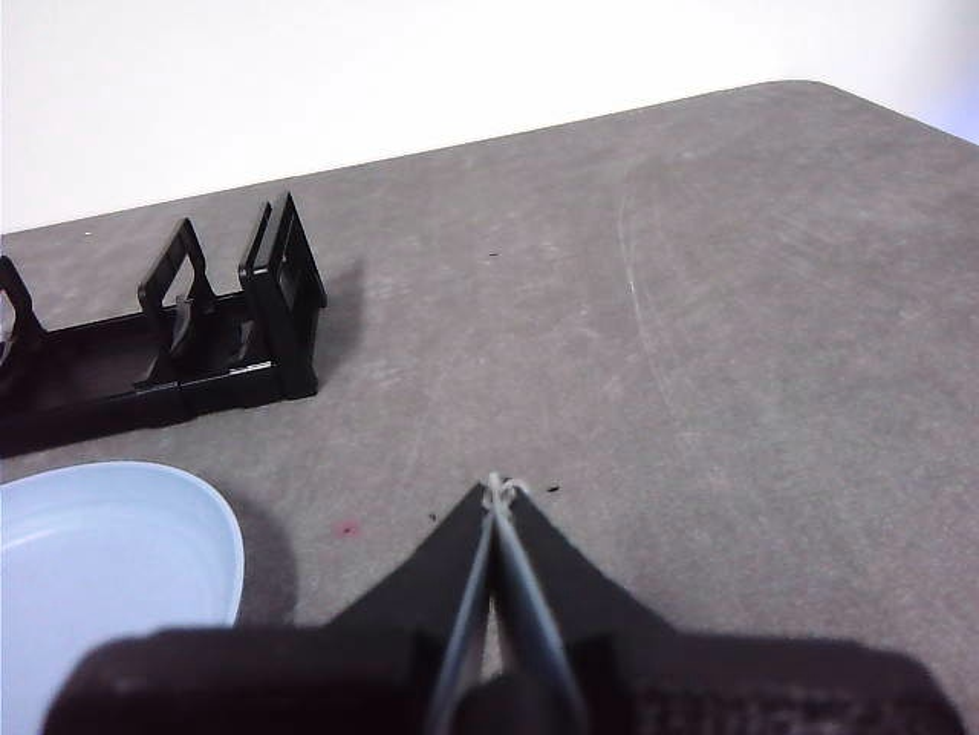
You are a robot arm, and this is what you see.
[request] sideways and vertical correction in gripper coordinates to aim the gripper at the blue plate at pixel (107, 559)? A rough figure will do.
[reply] Left by 17 centimetres; down by 12 centimetres.
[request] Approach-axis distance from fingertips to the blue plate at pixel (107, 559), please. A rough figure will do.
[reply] 15 centimetres.
